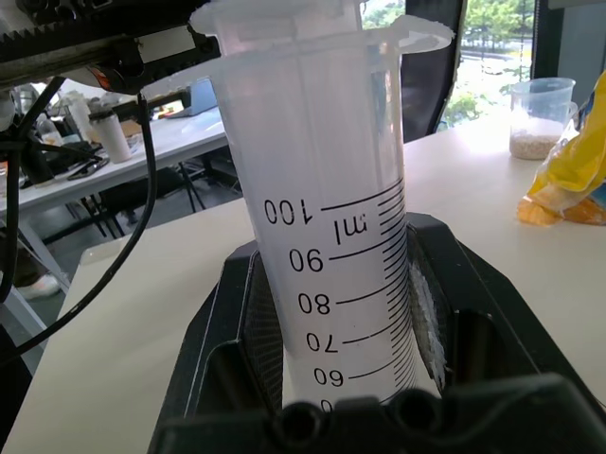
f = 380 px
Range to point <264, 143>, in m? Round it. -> Somewhere near 0.07 m.
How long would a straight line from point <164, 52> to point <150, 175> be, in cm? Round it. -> Just about 16 cm.
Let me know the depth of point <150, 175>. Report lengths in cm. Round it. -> I'd say 25 cm.
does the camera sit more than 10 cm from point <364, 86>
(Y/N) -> N
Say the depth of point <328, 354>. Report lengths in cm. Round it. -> Its depth is about 8 cm.
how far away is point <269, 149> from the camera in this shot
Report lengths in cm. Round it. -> Point <269, 149> sits about 7 cm away.
